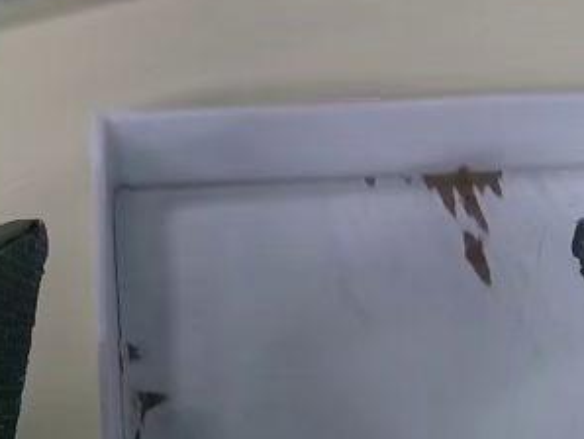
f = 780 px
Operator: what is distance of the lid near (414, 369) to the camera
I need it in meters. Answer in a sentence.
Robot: Seen from the camera, the lid near (414, 369) lies at a depth of 0.162 meters.
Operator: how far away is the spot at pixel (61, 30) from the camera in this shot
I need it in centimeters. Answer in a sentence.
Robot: The spot at pixel (61, 30) is at a depth of 20.2 centimeters.
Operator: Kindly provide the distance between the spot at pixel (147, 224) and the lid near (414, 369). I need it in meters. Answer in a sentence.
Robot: The vector from the spot at pixel (147, 224) to the lid near (414, 369) has a length of 0.064 meters.
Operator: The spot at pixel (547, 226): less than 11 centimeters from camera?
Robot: No
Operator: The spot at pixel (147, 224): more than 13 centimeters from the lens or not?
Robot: Yes
